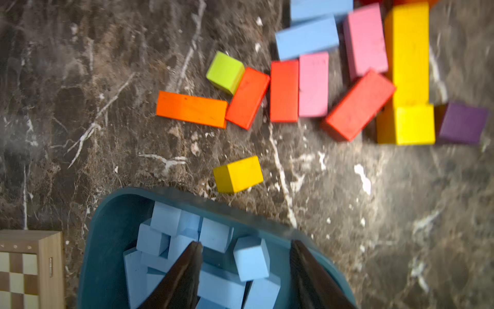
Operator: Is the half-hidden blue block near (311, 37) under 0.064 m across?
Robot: Yes.
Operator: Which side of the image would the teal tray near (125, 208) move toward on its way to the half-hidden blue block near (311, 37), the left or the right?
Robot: Right.
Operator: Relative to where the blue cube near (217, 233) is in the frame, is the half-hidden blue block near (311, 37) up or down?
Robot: Up.
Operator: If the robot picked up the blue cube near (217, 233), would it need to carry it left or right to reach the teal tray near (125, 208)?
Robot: Left.
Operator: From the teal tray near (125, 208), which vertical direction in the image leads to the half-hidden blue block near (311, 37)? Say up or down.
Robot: Up.
